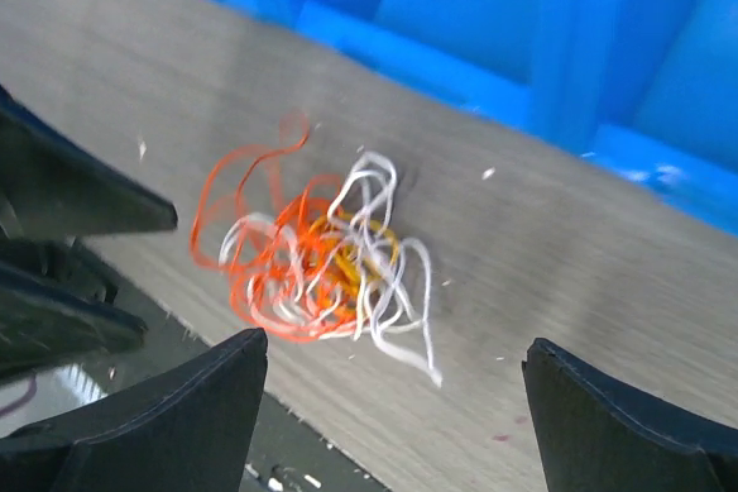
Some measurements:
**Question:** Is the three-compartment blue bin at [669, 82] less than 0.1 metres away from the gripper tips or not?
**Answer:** No

